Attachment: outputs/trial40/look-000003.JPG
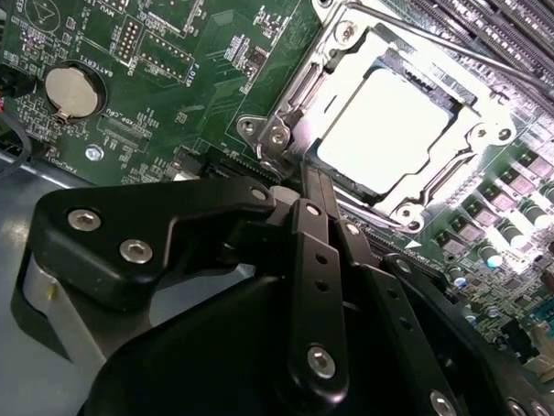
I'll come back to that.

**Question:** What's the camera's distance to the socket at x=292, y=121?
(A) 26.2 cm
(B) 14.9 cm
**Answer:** B

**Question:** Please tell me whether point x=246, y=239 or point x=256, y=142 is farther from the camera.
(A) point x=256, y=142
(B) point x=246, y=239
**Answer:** A

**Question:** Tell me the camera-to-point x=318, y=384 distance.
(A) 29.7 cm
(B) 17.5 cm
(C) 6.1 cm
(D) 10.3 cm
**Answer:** C

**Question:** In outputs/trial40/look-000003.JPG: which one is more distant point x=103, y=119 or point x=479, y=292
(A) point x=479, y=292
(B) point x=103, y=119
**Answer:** A

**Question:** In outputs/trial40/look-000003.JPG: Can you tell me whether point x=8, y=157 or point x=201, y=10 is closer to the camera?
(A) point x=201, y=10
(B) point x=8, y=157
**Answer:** A

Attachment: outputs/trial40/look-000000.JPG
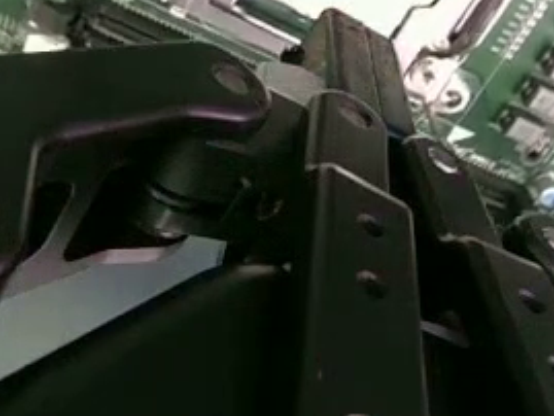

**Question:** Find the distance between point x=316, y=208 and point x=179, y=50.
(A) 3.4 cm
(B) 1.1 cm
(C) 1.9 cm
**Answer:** A

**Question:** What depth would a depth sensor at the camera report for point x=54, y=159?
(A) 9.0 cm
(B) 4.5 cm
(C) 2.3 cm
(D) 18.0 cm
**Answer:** A

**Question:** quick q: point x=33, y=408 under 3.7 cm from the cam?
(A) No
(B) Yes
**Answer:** A

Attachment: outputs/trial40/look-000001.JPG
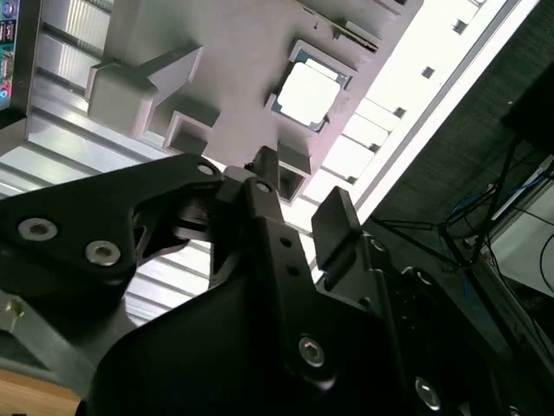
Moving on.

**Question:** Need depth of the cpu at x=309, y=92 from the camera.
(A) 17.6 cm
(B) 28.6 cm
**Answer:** B

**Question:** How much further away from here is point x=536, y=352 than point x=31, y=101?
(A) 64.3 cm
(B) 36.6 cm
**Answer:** A

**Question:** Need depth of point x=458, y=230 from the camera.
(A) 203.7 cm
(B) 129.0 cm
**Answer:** B

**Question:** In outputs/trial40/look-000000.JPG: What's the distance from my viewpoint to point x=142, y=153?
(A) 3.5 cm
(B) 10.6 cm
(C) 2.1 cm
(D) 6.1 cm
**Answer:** B

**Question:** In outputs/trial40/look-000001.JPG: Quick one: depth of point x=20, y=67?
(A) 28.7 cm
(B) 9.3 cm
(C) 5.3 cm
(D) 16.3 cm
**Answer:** A

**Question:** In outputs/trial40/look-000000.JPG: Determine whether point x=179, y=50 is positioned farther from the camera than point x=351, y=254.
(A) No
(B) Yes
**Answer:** B

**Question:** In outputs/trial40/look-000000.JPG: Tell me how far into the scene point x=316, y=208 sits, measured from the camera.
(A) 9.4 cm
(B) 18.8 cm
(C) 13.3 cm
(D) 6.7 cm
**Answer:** A

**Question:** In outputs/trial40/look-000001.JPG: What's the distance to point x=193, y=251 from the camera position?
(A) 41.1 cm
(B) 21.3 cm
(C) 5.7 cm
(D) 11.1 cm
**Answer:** A

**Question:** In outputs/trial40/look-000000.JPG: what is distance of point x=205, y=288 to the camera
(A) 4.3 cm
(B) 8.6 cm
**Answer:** B

